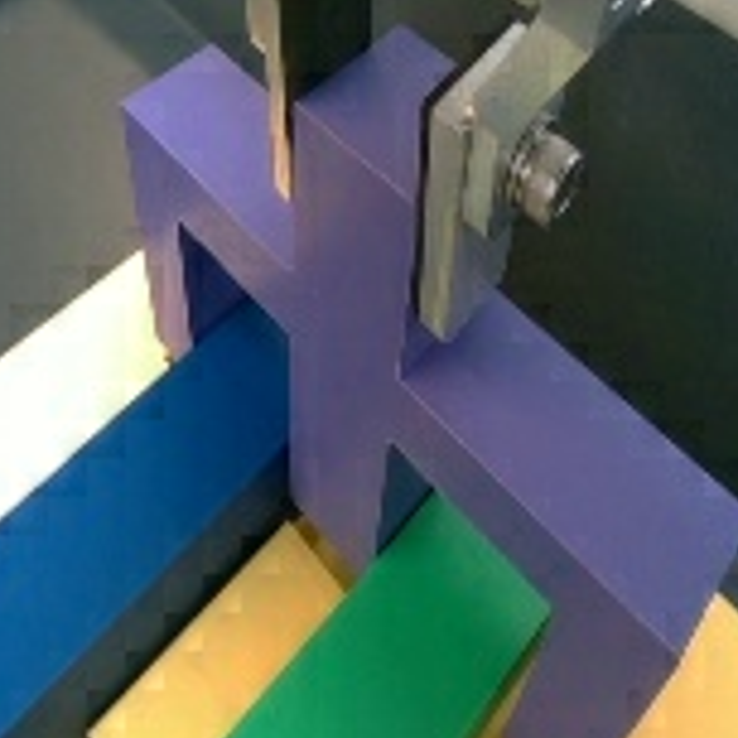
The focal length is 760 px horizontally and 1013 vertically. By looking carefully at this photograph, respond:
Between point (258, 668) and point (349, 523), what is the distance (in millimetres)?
41

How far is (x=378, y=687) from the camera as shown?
175 millimetres

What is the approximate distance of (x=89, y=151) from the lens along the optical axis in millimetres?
368

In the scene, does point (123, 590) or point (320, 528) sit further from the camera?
point (320, 528)

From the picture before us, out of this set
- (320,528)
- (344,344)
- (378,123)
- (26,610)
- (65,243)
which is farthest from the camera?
(65,243)

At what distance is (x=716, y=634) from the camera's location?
0.217 m

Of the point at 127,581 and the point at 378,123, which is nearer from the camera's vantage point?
the point at 378,123

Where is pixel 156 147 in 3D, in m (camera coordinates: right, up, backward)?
(-0.051, 0.040, -0.180)

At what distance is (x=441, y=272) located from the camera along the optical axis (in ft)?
0.408

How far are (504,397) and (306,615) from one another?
0.296 feet

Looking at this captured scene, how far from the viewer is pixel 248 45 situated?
1.289ft

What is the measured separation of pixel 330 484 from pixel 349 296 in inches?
2.12

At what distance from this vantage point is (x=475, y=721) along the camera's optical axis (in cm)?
17.4

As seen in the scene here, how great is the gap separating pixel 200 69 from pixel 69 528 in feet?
0.307

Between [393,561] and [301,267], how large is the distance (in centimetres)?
6.6

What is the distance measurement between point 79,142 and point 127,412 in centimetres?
20.7

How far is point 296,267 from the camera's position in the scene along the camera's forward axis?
0.157 meters

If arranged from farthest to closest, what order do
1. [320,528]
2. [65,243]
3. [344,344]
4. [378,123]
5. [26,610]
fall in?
[65,243], [320,528], [26,610], [344,344], [378,123]

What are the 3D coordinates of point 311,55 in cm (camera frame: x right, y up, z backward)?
(-1.0, 4.2, -13.3)

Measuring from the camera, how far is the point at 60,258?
1.099 ft

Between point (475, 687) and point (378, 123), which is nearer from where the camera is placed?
point (378, 123)

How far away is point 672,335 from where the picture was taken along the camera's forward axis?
0.288 m

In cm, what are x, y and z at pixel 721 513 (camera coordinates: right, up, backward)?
(6.4, -2.0, -13.8)
